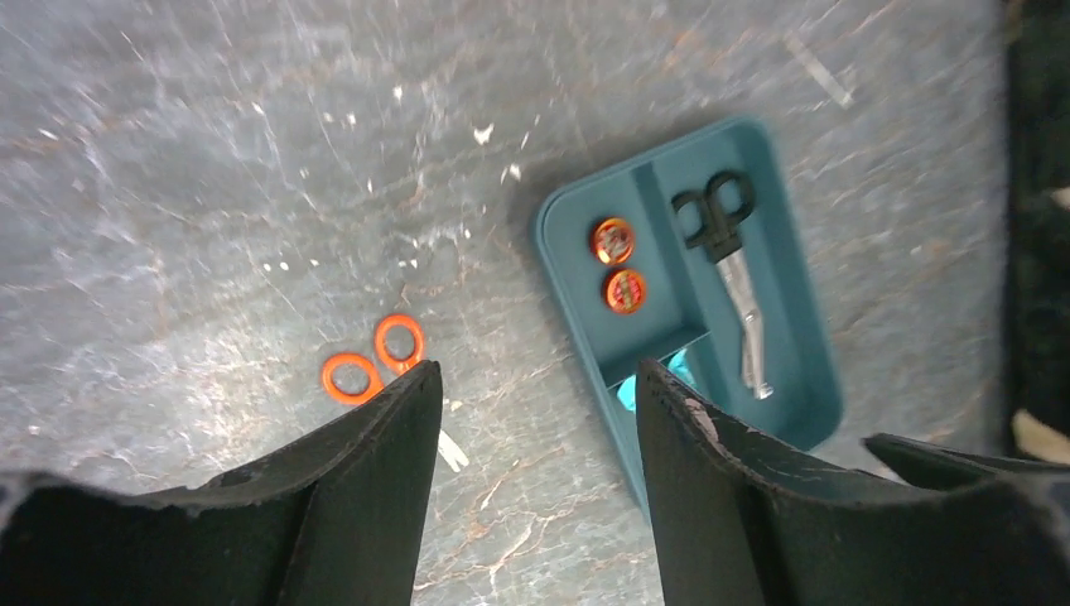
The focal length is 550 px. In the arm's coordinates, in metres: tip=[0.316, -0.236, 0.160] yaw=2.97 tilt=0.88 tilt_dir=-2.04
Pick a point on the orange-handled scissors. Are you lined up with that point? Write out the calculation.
Orange-handled scissors: at (399, 321)
Going straight down, the gripper lands at: (444, 326)
Gap right in the picture ≈ -0.024 m
Gap up in the picture ≈ 0.004 m
Picture right, in the arm's axes = (cos(yaw), sin(yaw)) = (cos(2.97), sin(2.97)) = (-0.985, 0.171)
Picture up, in the arm's axes = (-sin(yaw), cos(yaw)) = (-0.171, -0.985)
Move = gap right × picture right + gap up × picture up = -0.024 × (-0.985, 0.171) + 0.004 × (-0.171, -0.985) = (0.023, -0.008) m
Target = tip + move = (0.316, -0.236) + (0.023, -0.008) = (0.339, -0.244) m
Length of the move = √(0.023² + (-0.008)²) = 0.024 m
Lined up (within 0.02 m)? 0.024 ≥ 0.02, so no
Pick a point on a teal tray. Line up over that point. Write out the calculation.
Teal tray: at (685, 321)
Going straight down, the gripper lands at: (444, 326)
Gap right in the picture ≈ 0.145 m
Gap up in the picture ≈ -0.001 m
Picture right, in the arm's axes = (cos(yaw), sin(yaw)) = (cos(2.97), sin(2.97)) = (-0.985, 0.171)
Picture up, in the arm's axes = (-sin(yaw), cos(yaw)) = (-0.171, -0.985)
Move = gap right × picture right + gap up × picture up = 0.145 × (-0.985, 0.171) + (-0.001) × (-0.171, -0.985) = (-0.143, 0.026) m
Target = tip + move = (0.316, -0.236) + (-0.143, 0.026) = (0.173, -0.210) m
Length of the move = √((-0.143)² + 0.026²) = 0.145 m
Lined up before the move (within 0.02 m)? 0.145 ≥ 0.02, so no
